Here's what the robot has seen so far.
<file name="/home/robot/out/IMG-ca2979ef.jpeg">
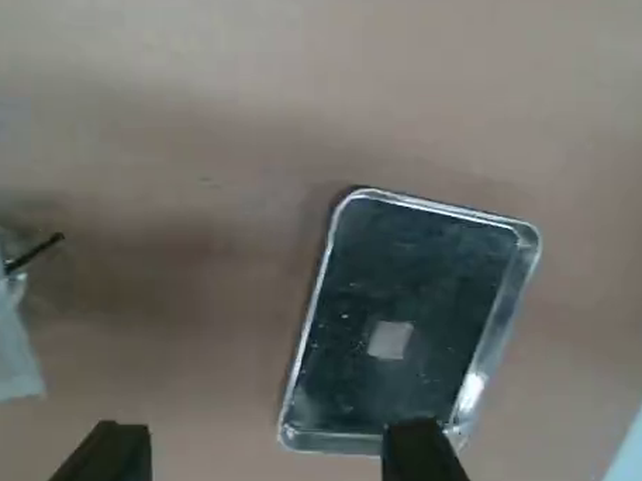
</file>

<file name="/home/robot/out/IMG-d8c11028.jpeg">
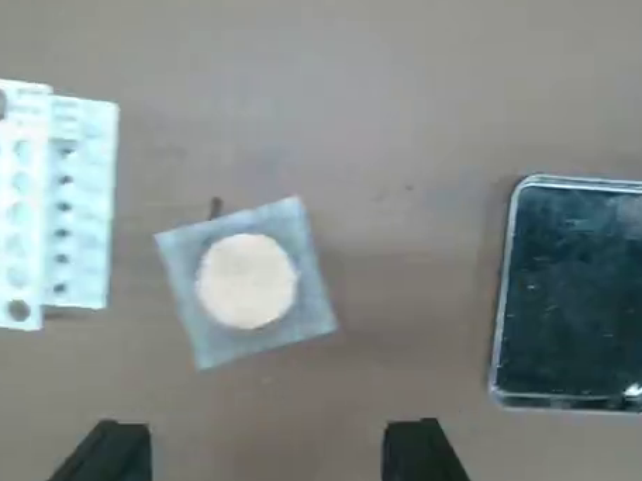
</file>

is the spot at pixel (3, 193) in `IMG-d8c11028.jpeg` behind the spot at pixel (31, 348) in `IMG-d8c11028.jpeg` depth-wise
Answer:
no
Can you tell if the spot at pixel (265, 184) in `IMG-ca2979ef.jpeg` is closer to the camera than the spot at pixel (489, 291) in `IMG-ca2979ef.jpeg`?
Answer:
yes
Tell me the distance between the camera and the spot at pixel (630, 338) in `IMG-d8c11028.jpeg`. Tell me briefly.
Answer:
About 62.6 centimeters from the camera.
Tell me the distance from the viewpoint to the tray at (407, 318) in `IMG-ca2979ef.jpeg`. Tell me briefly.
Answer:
Estimated at 51.9 centimeters.
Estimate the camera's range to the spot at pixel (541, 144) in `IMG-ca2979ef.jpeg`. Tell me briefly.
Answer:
Close to 49.5 centimeters.
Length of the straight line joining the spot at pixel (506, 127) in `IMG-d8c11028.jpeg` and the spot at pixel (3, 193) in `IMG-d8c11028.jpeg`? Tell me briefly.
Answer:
About 49.8 centimeters, straight-line.
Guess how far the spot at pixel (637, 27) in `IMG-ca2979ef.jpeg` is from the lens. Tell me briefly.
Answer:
I'd say 48.2 centimeters.
